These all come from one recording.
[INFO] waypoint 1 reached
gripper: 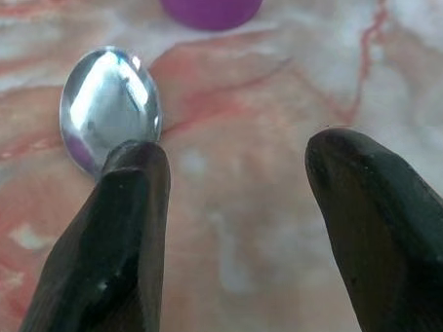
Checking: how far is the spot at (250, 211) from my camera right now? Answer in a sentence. Measured from the camera, the spot at (250, 211) is 150 millimeters away.
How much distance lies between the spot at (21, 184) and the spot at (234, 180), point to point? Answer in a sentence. In the real scene, the spot at (21, 184) and the spot at (234, 180) are separated by 88 millimeters, point to point.
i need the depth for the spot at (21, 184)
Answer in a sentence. Measured from the camera, the spot at (21, 184) is 158 millimeters away.
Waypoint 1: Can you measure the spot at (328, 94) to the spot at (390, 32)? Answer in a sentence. A string stretched from the spot at (328, 94) to the spot at (390, 32) would measure 56 millimeters.
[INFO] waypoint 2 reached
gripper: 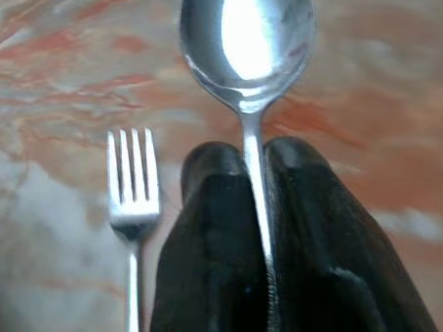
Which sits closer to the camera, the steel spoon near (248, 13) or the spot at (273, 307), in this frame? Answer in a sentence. In the depth comparison of the steel spoon near (248, 13) and the spot at (273, 307), the closer one is the spot at (273, 307).
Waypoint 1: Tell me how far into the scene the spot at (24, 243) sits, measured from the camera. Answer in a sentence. The z-distance from the camera to the spot at (24, 243) is 144 millimeters.
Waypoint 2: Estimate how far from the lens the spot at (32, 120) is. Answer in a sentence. The spot at (32, 120) appears at a camera distance of 219 millimeters.
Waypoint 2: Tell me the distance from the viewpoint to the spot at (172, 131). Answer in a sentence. Judging by eye, the spot at (172, 131) is 213 millimeters from the camera.
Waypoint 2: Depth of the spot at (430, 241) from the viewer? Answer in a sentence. Judging by eye, the spot at (430, 241) is 172 millimeters from the camera.
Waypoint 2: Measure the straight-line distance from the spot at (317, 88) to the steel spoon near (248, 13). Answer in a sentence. From the spot at (317, 88) to the steel spoon near (248, 13) it is 132 millimeters.
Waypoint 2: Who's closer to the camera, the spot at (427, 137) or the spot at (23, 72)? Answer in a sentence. Between the spot at (427, 137) and the spot at (23, 72), the lens is nearest to the spot at (427, 137).
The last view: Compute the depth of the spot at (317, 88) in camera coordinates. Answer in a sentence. From the lens, the spot at (317, 88) is about 239 millimeters away.
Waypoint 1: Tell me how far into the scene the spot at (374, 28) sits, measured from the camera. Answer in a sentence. The spot at (374, 28) has a depth from the camera of 205 millimeters.
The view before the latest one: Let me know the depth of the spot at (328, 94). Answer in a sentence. The distance between the lens and the spot at (328, 94) is 182 millimeters.
